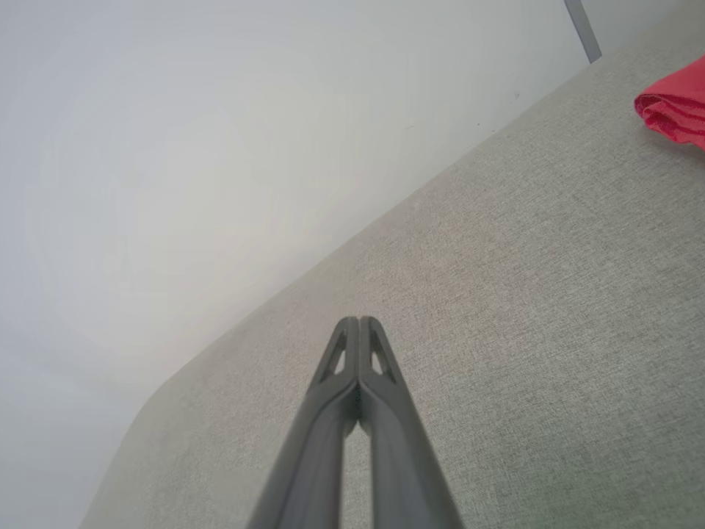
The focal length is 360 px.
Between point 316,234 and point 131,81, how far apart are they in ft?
1.00

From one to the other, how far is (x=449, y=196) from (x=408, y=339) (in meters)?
0.17

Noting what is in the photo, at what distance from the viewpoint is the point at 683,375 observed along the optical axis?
145 mm

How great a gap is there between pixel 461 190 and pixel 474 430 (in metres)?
0.23

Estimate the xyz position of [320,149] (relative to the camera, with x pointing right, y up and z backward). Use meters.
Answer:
(-0.044, 0.157, -0.497)

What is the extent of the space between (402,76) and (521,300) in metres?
0.35

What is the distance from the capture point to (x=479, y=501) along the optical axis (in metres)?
0.17

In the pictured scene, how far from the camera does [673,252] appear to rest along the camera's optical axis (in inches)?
6.92

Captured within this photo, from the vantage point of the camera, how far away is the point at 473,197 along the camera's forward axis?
330 mm

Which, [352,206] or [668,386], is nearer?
[668,386]

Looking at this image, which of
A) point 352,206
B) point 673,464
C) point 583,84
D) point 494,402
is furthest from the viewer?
point 352,206

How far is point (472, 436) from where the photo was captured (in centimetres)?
19.2

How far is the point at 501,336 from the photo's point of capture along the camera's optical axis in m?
0.21

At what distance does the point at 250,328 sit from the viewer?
0.52 m

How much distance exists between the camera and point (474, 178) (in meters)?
0.36

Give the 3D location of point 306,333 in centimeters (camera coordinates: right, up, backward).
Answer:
(-4.7, -7.2, -37.6)

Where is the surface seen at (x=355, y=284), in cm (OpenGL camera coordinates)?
(0.3, -2.1, -38.0)

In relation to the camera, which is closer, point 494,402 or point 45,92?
point 494,402

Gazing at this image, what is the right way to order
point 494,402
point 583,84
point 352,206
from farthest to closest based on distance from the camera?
point 352,206
point 583,84
point 494,402

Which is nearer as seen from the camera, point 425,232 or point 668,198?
point 668,198

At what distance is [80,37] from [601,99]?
0.55m

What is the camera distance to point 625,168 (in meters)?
0.23

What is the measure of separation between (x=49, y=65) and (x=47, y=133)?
89mm
